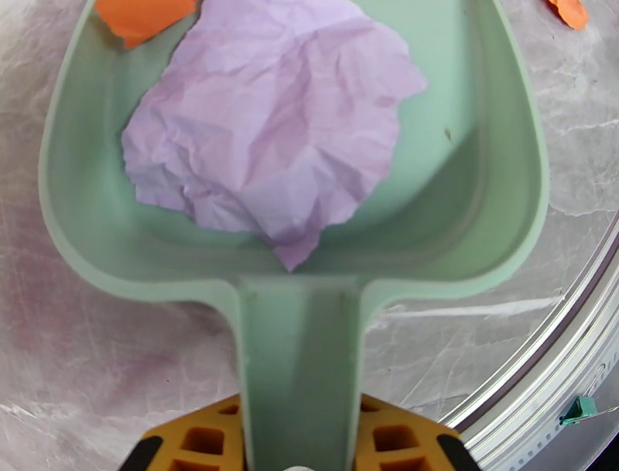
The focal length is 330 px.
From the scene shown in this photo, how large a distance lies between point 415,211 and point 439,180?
0.044ft

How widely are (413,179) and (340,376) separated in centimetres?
6.2

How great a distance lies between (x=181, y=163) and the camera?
3.17 inches

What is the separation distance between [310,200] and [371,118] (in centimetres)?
2.8

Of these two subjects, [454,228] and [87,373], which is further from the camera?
[87,373]

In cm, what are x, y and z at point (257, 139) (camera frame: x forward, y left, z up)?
(7.9, 1.1, 2.6)

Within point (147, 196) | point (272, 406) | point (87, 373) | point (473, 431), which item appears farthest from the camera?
point (473, 431)

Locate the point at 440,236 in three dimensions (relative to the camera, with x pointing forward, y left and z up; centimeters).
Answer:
(9.2, -4.2, 0.2)

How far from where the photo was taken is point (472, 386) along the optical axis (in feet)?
0.460

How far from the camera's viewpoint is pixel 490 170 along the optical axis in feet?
0.289

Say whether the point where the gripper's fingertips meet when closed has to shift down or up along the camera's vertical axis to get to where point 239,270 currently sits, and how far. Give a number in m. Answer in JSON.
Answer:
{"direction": "up", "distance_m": 0.041}

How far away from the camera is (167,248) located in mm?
91

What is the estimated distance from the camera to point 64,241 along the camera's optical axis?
57 millimetres

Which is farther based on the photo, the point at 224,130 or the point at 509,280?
the point at 509,280

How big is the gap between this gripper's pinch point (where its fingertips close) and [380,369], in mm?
49

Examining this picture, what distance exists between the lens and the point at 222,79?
79mm

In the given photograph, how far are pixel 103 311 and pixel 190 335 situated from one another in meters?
0.039

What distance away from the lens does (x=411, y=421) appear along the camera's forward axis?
0.226ft

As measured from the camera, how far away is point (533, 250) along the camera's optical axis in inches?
4.78

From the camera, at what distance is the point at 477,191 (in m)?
0.091

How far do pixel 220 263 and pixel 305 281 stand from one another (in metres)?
0.032

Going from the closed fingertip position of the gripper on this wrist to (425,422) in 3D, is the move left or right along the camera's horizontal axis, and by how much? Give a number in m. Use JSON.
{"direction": "right", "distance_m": 0.029}

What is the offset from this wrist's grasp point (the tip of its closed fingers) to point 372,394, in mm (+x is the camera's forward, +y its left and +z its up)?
(42, -29, -20)

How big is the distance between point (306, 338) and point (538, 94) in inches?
5.55

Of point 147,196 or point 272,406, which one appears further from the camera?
point 147,196

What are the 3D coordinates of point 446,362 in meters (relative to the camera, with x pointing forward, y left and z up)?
(0.132, -0.067, -0.055)

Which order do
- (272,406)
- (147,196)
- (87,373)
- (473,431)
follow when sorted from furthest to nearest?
1. (473,431)
2. (87,373)
3. (147,196)
4. (272,406)
